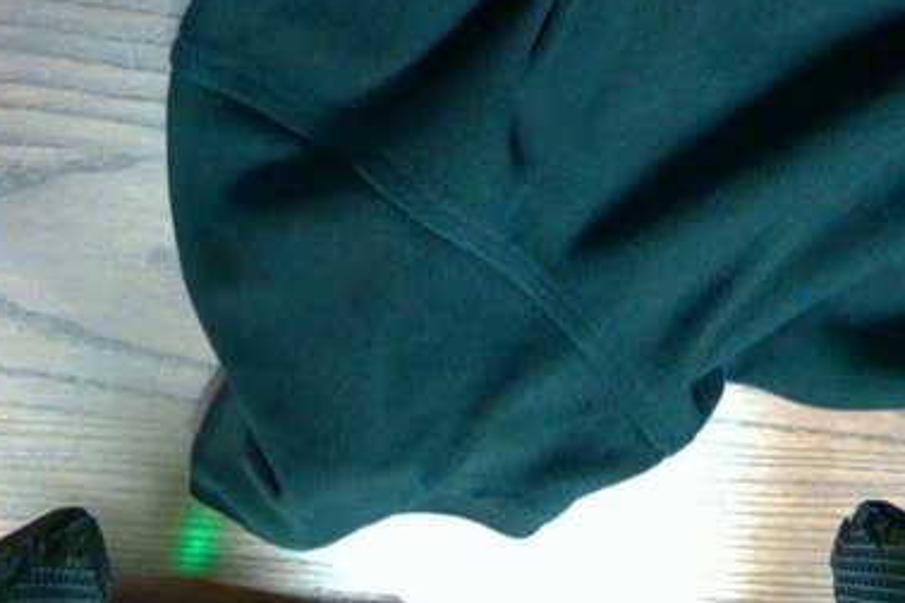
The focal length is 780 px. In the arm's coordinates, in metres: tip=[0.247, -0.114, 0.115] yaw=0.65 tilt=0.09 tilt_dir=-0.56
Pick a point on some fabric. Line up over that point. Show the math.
Fabric: pixel (666, 118)
Where the gripper would land: (455, 159)
Gap right in the picture ≈ 0.054 m
Gap up in the picture ≈ 0.010 m
Picture right, in the arm's axes = (cos(yaw), sin(yaw)) = (cos(0.65), sin(0.65)) = (0.796, 0.605)
Picture up, in the arm's axes = (-sin(yaw), cos(yaw)) = (-0.605, 0.796)
Move = gap right * picture right + gap up * picture up = 0.054 * (0.796, 0.605) + 0.010 * (-0.605, 0.796) = (0.037, 0.041) m
Goal = tip + move = (0.247, -0.114) + (0.037, 0.041) = (0.284, -0.073) m
Length of the move = sqrt(0.037^2 + 0.041^2) = 0.055 m
Lined up before the move (within 0.02 m)? 0.055 >= 0.02, so no
